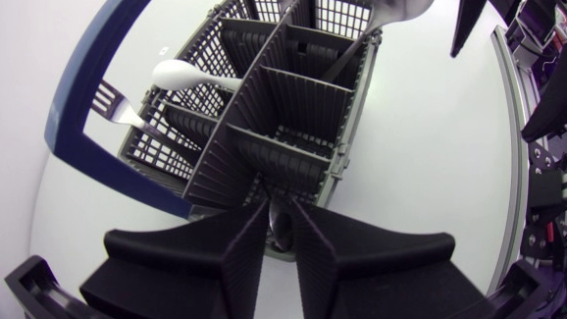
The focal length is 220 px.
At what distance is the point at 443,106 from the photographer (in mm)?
235

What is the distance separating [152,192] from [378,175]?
213 millimetres

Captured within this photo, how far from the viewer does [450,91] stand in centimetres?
23.9

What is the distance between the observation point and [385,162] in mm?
227

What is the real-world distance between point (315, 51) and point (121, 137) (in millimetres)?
316

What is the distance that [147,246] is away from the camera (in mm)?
39

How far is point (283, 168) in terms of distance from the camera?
0.481 feet

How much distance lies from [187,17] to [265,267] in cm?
46.2

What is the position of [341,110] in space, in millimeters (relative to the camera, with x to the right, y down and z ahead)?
(45, -37, 163)

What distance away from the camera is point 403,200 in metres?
0.212

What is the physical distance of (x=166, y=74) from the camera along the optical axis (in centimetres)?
14.4

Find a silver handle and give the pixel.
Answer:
[281, 237]

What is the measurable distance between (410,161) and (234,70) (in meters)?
0.224

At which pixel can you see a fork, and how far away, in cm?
(120, 109), 13.0 cm

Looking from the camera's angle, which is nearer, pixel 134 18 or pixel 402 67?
pixel 134 18

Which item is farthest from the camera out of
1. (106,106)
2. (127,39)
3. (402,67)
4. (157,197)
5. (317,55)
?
(127,39)

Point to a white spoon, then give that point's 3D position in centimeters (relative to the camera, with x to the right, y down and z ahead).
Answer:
[186, 76], at (-7.5, -6.4, 15.2)

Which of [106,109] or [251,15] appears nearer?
[106,109]

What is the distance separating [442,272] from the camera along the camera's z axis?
35 millimetres

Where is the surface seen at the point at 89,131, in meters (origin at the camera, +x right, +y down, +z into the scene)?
(-0.375, -0.048, 0.307)
